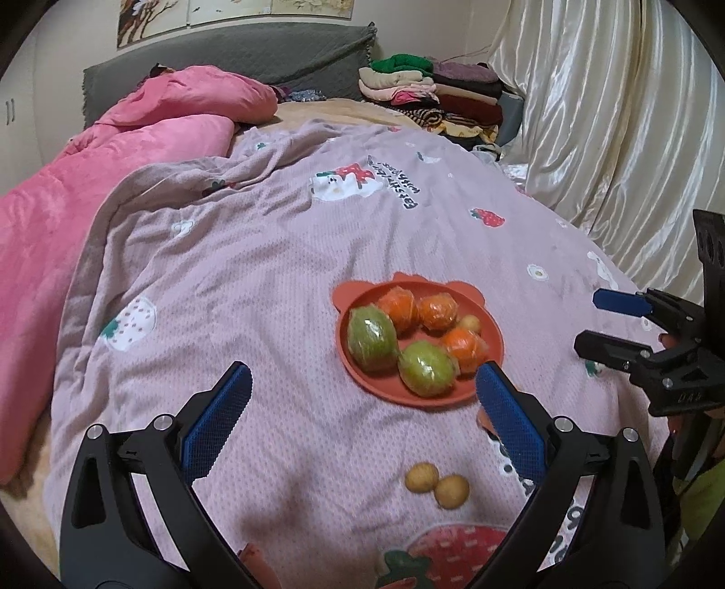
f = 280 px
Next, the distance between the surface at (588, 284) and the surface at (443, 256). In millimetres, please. 261 millimetres
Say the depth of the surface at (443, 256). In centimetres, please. 34.0 centimetres
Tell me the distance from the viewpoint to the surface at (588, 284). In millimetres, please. 339 millimetres
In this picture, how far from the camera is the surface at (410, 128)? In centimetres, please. 86.2 centimetres
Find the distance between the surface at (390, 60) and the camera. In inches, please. 50.5 inches
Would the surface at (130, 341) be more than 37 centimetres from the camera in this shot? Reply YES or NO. NO
